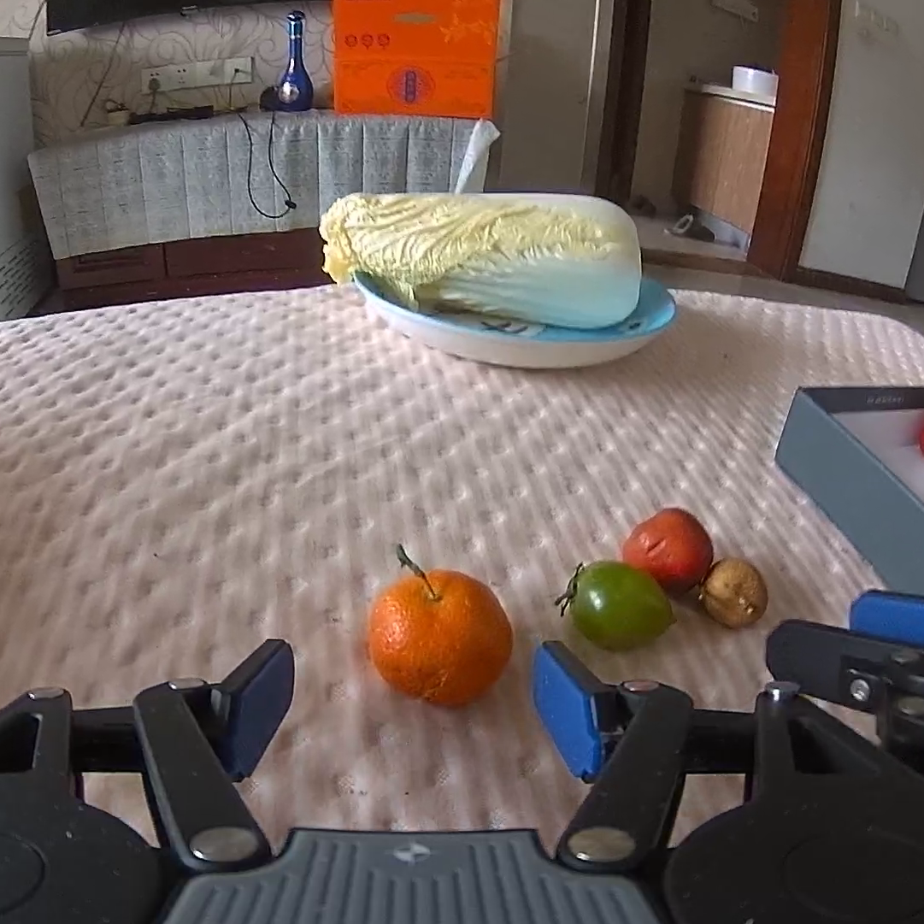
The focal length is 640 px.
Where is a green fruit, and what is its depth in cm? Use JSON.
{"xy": [618, 608], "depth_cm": 18.4}
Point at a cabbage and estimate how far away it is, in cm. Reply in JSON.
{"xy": [523, 256], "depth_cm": 34.1}
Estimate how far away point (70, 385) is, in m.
0.32
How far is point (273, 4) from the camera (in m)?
1.42
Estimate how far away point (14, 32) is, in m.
1.26
